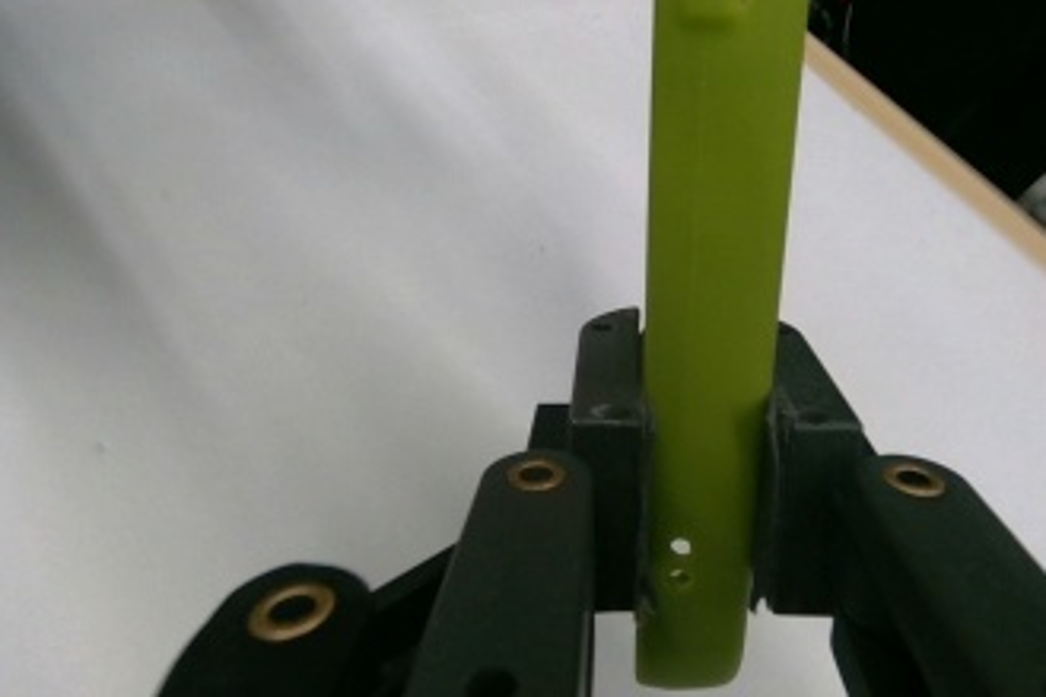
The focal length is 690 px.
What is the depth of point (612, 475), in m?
0.076
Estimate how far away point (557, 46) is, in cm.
30.5
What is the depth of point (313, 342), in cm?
17.2
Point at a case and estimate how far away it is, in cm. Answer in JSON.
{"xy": [723, 253], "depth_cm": 7.6}
